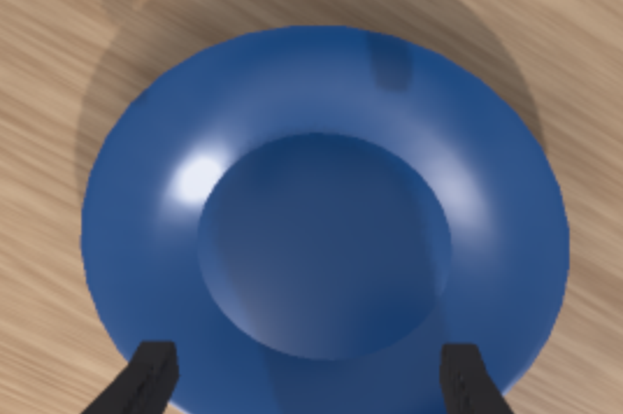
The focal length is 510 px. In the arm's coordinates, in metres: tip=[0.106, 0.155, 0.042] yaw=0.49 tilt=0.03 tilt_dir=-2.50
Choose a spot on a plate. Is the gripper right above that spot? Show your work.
Plate: pixel (324, 236)
Spot straight below the gripper: (325, 244)
Error right in the image ≈ 0.000 m
Error up in the image ≈ 0.004 m
Image right, in the arm's axes = (cos(yaw), sin(yaw)) = (cos(0.49), sin(0.49)) = (0.882, 0.471)
Image up, in the arm's axes = (-sin(yaw), cos(yaw)) = (-0.471, 0.882)
Move = error right × image right + error up × image up = 0.000 × (0.882, 0.471) + 0.004 × (-0.471, 0.882) = (-0.002, 0.004) m
New position = tip + move = (0.106, 0.155) + (-0.002, 0.004) = (0.104, 0.159) m
Length of the move = √((-0.002)² + 0.004²) = 0.004 m
Lined up (within 0.02 m)? 0.004 < 0.02, so yes
